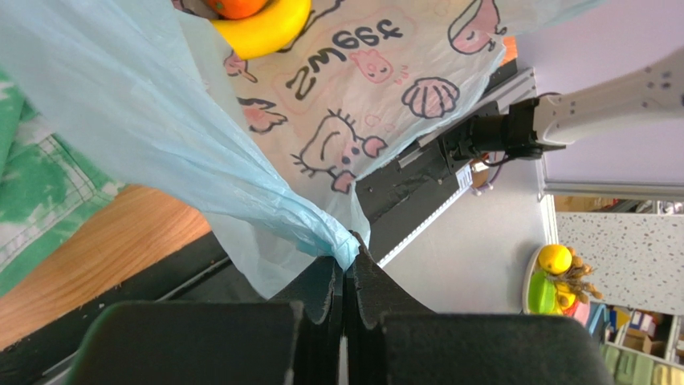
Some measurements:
<question>farther from camera: the spot at pixel (563, 214) or the spot at pixel (99, 189)?</question>
<answer>The spot at pixel (563, 214)</answer>
<question>The spot at pixel (99, 189) to the spot at pixel (553, 288), how far?</question>
<answer>86.7cm</answer>
<question>how far is it the spot at pixel (33, 315) to the spot at pixel (667, 282)</question>
<answer>272.7cm</answer>
<question>I need to know which of the spot at pixel (667, 282) and the spot at pixel (553, 288) is farther from the camera.</question>
<answer>The spot at pixel (667, 282)</answer>
